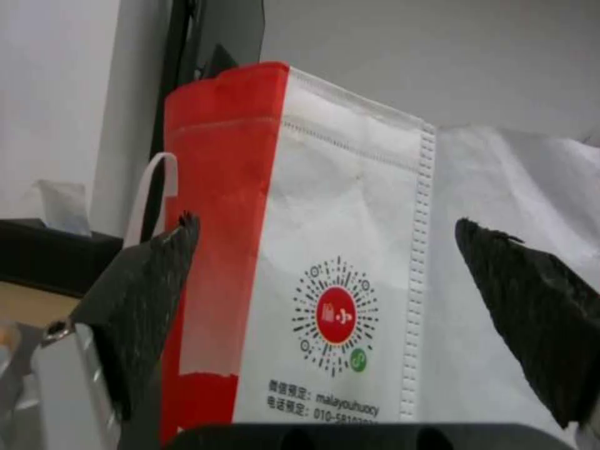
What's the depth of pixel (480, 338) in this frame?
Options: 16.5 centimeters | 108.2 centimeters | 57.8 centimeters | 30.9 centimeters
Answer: 16.5 centimeters
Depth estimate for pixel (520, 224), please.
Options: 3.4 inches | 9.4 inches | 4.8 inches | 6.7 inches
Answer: 6.7 inches
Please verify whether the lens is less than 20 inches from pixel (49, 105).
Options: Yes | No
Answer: No
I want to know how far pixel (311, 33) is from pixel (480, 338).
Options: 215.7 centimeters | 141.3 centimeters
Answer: 215.7 centimeters
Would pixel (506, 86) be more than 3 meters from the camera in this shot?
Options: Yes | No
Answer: No
